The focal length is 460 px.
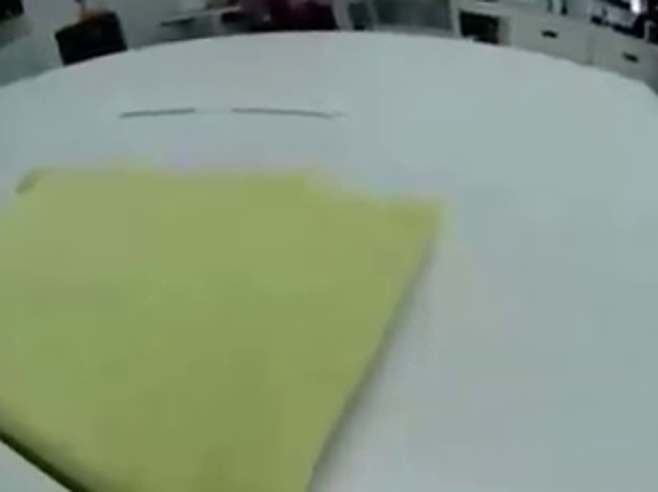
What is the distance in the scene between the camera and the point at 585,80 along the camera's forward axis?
64.9cm

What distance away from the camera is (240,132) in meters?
0.400

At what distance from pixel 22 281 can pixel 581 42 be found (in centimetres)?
231.4

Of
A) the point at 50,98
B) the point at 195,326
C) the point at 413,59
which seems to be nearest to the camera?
the point at 195,326

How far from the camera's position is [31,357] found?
0.172 meters

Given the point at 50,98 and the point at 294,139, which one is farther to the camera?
the point at 50,98

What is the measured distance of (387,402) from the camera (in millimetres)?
156

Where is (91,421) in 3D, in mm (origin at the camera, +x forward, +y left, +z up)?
(143, 87, -62)

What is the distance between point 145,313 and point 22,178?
31.8cm

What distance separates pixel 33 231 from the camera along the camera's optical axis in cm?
27.6

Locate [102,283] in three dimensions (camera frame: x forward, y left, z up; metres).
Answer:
(0.214, 0.115, -0.016)

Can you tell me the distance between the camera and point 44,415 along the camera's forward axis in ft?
0.475

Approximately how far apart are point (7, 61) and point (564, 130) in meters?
2.054

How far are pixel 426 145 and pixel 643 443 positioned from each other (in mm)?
269

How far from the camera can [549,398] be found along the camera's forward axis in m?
0.155

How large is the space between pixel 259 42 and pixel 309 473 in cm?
94.0

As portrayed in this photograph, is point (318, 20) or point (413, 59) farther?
point (318, 20)

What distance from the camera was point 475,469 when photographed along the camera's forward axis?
0.132 m

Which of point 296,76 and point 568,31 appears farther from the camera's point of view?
point 568,31

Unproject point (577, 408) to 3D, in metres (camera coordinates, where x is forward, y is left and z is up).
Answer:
(0.150, -0.098, -0.055)

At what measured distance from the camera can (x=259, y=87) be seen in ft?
1.776

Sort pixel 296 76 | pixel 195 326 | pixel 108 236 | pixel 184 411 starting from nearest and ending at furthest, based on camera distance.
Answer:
pixel 184 411 → pixel 195 326 → pixel 108 236 → pixel 296 76

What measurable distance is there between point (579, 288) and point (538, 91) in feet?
1.383
